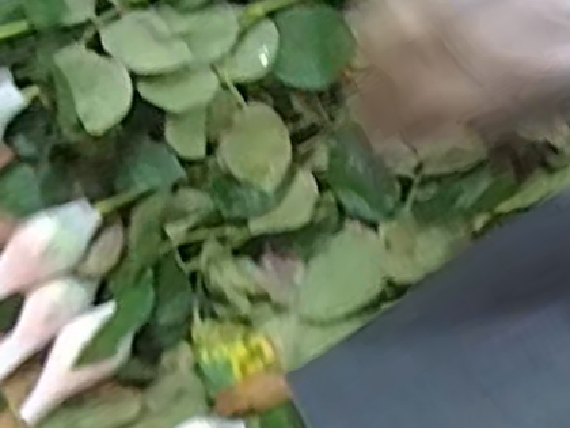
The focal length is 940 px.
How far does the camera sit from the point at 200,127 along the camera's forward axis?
1.816ft

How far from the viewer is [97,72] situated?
50.5cm

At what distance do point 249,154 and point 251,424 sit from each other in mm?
154

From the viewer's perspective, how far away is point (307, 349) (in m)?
0.57

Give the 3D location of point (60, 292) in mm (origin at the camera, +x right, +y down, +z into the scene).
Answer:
(-125, 44, 576)

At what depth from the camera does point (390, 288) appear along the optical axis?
0.57 m

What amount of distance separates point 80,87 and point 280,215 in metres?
0.14

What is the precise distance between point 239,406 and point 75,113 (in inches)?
7.53

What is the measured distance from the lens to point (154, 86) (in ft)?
1.76

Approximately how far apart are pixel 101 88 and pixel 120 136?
76 mm

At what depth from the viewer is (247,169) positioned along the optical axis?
1.845 ft

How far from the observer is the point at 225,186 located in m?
0.57

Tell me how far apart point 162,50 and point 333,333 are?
7.53 inches

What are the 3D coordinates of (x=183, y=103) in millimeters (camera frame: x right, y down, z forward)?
(-54, -62, 543)

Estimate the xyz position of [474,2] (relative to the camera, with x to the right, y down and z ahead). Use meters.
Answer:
(0.065, -0.073, 0.316)

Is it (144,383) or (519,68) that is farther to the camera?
(144,383)

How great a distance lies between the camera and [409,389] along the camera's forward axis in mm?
427

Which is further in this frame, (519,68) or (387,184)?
(387,184)

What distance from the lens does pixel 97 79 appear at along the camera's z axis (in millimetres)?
506

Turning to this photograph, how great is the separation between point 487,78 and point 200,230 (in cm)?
29.1
